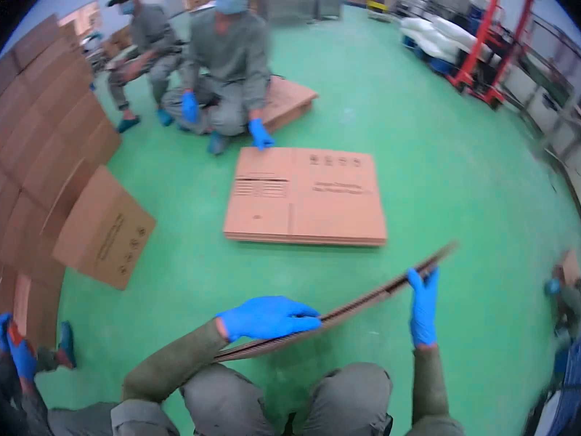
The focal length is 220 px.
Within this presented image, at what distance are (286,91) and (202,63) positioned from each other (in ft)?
1.614

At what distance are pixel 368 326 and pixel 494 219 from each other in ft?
4.909

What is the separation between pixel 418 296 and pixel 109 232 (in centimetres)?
95.4

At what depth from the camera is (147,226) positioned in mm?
818

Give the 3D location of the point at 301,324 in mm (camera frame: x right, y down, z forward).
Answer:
(17, 174, 336)

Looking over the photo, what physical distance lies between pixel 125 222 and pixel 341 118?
47.69 inches

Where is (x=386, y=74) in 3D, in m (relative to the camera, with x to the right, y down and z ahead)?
(0.648, -0.997, 1.202)

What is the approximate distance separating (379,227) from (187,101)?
3.624 feet

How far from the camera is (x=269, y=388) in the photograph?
59.7 centimetres

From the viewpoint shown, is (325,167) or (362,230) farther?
(325,167)

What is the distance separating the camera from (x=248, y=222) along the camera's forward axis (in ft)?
2.606

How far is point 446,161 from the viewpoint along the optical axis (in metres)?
1.351

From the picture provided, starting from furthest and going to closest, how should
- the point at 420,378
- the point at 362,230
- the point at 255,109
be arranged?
the point at 255,109
the point at 362,230
the point at 420,378

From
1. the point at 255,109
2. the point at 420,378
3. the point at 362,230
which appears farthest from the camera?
the point at 255,109

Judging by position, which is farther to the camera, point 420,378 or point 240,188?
point 240,188

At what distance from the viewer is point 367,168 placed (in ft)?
3.064

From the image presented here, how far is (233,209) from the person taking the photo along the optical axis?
2.692 feet

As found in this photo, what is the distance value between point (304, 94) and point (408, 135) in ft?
2.472

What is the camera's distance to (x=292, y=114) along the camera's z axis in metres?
1.141

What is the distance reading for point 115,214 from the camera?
0.638 metres

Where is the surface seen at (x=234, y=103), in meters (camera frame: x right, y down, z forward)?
(-0.260, -0.530, 0.917)

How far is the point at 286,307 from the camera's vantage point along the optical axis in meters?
0.360
